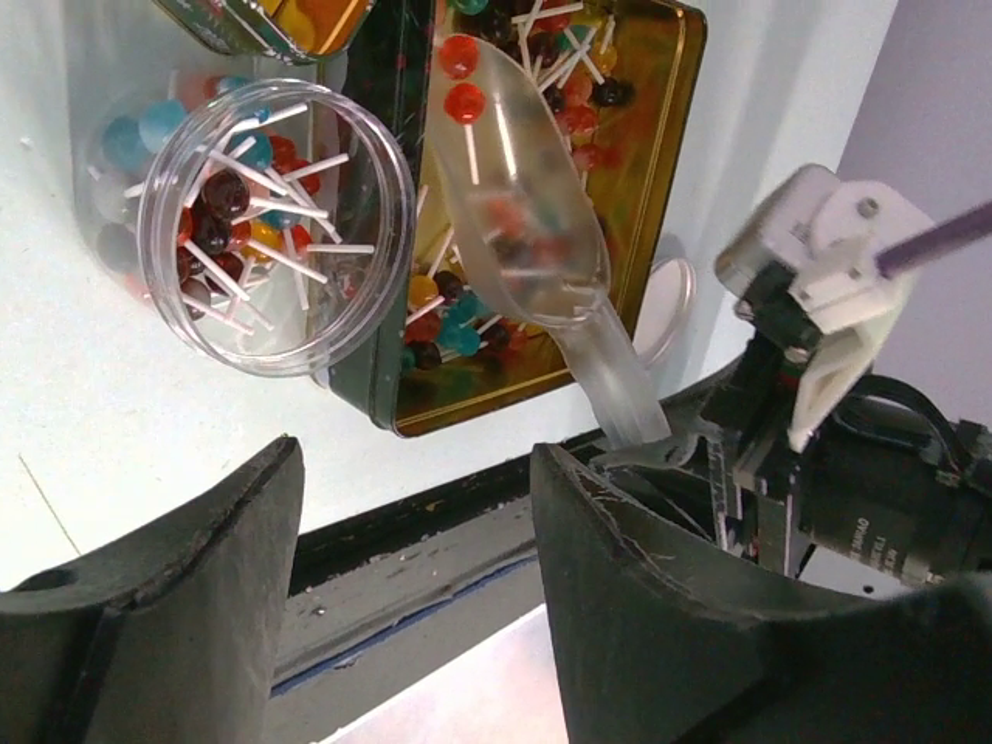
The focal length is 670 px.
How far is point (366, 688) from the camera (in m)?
0.399
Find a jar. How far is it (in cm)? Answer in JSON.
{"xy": [320, 290], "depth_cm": 23.8}
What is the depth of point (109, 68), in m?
0.193
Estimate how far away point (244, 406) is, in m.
0.270
